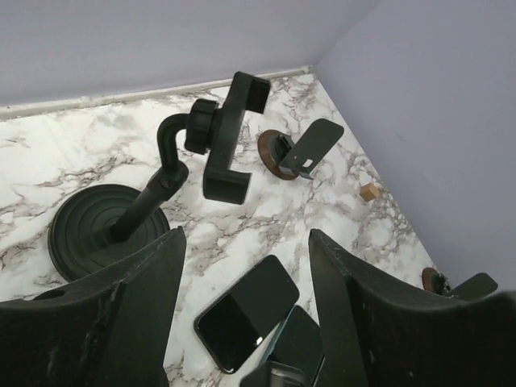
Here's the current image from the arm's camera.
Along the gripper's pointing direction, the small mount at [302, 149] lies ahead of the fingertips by 0.277 metres.
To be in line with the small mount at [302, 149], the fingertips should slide 0.070 metres right.
